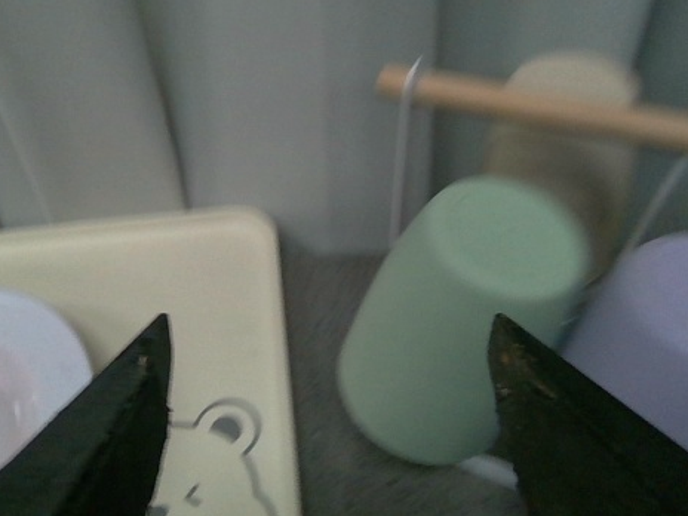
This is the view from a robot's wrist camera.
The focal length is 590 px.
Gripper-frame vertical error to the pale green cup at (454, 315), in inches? 2.2 in down
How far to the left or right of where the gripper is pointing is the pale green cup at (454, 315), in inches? 2.0 in right
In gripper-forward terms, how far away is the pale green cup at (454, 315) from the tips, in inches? ~2.7 in
